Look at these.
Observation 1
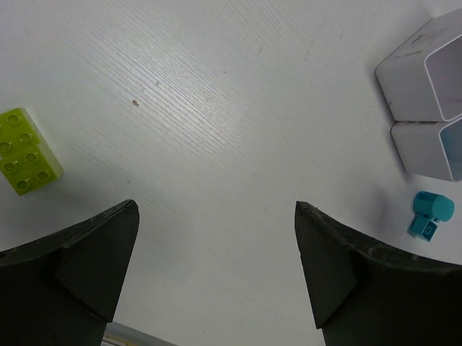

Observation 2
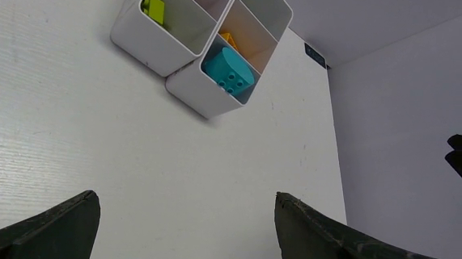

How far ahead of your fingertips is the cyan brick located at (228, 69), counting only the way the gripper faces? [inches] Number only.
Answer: 10.1
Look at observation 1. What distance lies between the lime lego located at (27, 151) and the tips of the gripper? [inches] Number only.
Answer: 6.7
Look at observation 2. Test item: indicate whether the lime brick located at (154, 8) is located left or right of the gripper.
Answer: left
